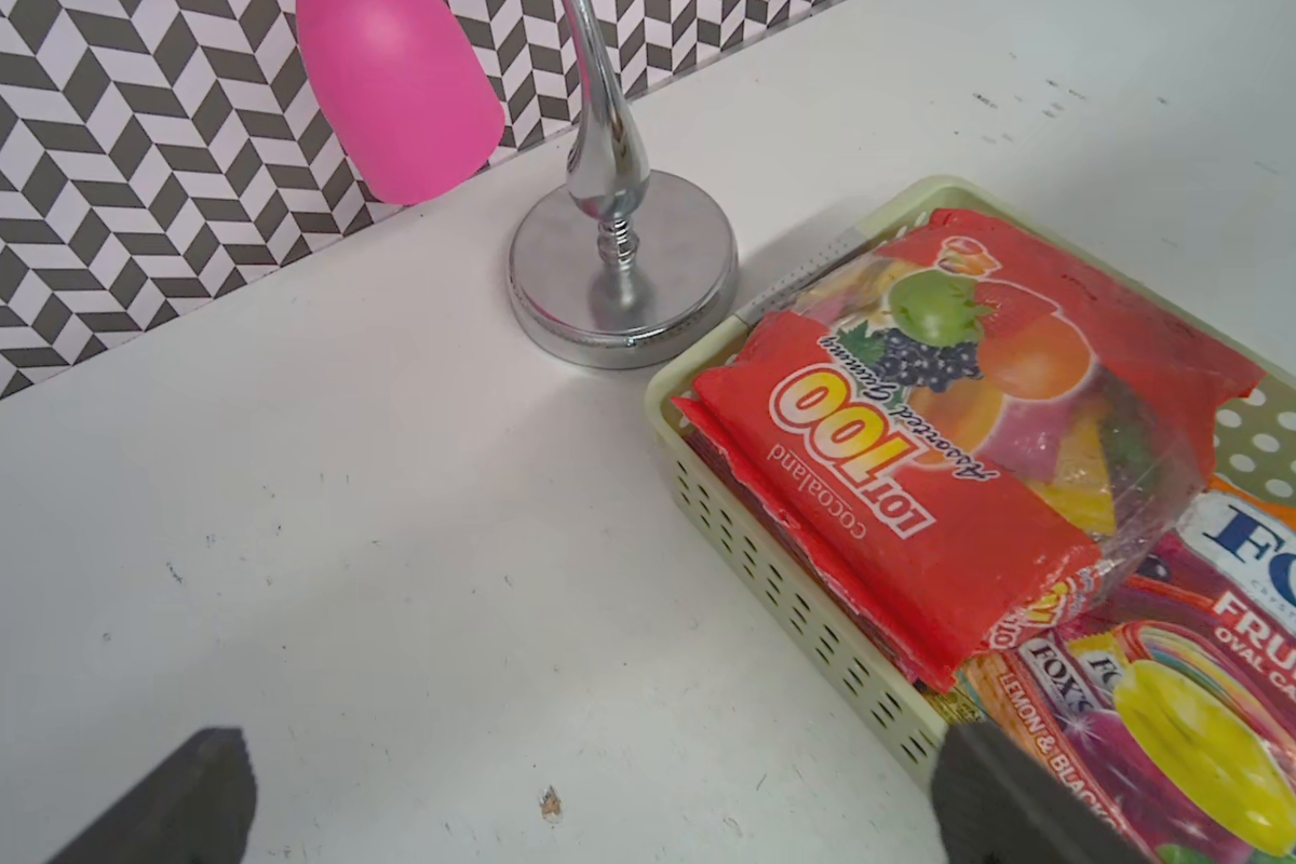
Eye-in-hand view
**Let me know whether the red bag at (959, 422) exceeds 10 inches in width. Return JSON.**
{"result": false}

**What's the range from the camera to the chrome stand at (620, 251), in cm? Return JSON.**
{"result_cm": 44.4}

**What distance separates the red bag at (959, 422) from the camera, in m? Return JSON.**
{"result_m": 0.266}

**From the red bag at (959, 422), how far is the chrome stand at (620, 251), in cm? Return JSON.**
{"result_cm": 22.2}

